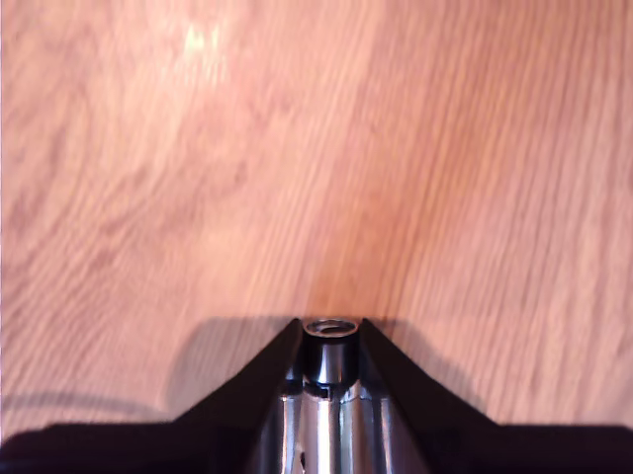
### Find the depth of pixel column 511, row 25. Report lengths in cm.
13.9

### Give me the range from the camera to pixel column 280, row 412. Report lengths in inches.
3.7

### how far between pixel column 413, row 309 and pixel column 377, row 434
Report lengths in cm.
4.9

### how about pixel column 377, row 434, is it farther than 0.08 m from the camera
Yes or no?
yes

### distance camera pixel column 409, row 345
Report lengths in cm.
14.5

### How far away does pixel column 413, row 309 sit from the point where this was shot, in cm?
14.4

